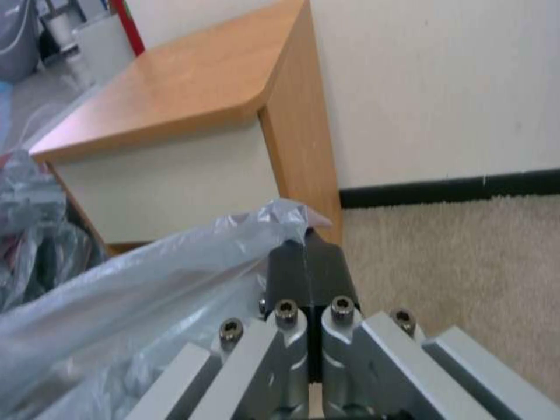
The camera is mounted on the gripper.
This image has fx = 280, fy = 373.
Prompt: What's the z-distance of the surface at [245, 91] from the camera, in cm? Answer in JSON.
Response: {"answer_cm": 32.0}

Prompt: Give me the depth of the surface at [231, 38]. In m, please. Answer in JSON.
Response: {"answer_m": 0.505}

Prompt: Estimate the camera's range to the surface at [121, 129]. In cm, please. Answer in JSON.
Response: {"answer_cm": 37.4}

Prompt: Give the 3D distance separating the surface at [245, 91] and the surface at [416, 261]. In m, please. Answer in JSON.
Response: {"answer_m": 0.530}

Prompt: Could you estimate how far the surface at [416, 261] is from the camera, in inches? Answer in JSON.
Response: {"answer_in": 26.2}

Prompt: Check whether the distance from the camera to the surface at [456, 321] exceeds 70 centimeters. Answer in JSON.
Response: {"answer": false}

